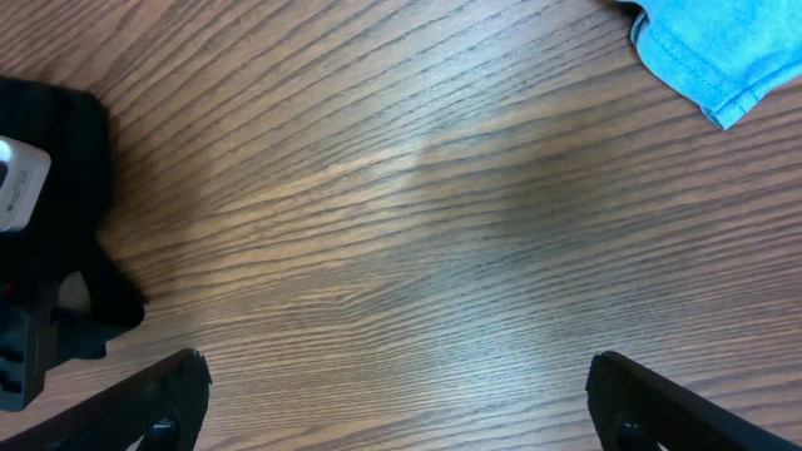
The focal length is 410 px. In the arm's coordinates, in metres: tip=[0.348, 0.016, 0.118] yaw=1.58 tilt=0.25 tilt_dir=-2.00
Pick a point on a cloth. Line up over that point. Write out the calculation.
Cloth: pixel (719, 48)
Where the gripper would land: (454, 215)
Gap right in the image ≈ 0.104 m
Gap up in the image ≈ 0.080 m
Image right, in the arm's axes = (cos(yaw), sin(yaw)) = (cos(1.58), sin(1.58)) = (-0.009, 1.000)
Image up, in the arm's axes = (-sin(yaw), cos(yaw)) = (-1.000, -0.009)
Move = gap right × image right + gap up × image up = 0.104 × (-0.009, 1.000) + 0.080 × (-1.000, -0.009) = (-0.081, 0.103) m
New position = tip + move = (0.348, 0.016) + (-0.081, 0.103) = (0.267, 0.119) m
Distance to move = √((-0.081)² + 0.103²) = 0.131 m
Lined up already (within 0.02 m)? 0.131 ≥ 0.02, so no
